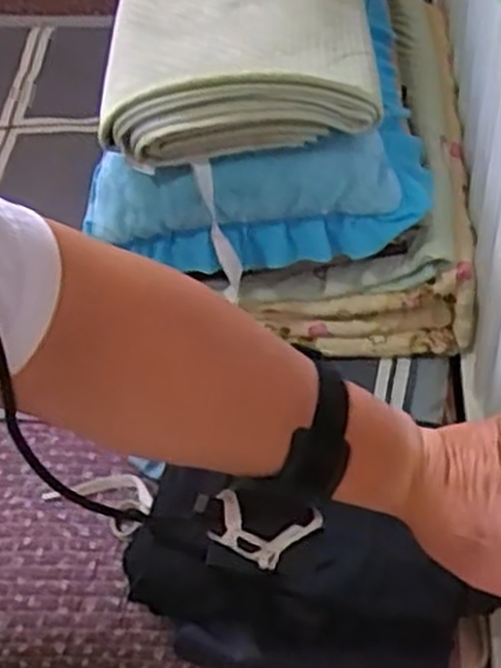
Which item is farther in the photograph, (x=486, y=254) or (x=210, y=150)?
(x=486, y=254)

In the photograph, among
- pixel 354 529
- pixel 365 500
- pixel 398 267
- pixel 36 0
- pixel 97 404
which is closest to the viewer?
pixel 97 404

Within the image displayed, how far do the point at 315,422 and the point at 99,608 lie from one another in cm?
52.1

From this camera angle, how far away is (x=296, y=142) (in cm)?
87.5

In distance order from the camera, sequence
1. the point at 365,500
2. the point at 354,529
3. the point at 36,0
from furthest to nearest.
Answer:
1. the point at 36,0
2. the point at 354,529
3. the point at 365,500

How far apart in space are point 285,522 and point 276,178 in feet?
1.64

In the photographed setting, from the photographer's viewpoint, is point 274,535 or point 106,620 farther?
point 106,620

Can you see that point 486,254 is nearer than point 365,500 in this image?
No

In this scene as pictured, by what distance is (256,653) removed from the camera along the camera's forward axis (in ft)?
2.75

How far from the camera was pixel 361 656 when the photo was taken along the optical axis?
0.84 m

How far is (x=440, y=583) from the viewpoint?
86.0 cm

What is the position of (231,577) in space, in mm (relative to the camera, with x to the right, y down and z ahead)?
(-17, 228, 844)

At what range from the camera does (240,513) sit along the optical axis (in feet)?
1.54

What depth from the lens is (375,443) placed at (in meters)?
0.48

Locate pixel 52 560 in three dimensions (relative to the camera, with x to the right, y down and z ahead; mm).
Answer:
(-202, 231, 927)

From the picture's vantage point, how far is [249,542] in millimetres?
470

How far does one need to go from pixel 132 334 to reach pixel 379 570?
0.53 m

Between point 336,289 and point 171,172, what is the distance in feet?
0.79

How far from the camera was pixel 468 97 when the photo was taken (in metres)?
1.18

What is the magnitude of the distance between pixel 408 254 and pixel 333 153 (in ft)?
0.48

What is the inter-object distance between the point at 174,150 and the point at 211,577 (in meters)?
0.41

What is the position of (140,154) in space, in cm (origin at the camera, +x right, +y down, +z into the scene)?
(-10.9, -18.0, 87.4)

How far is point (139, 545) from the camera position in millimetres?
862
